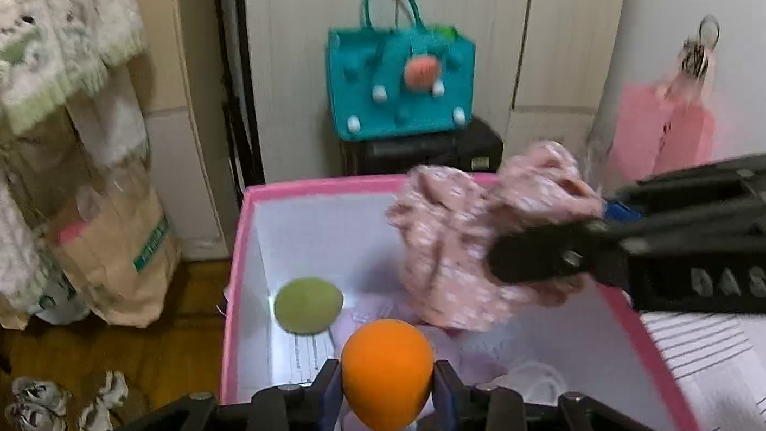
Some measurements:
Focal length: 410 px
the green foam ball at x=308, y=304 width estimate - 4.9 centimeters
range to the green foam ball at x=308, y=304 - 27.5 centimeters
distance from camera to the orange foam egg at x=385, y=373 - 13.9 centimeters
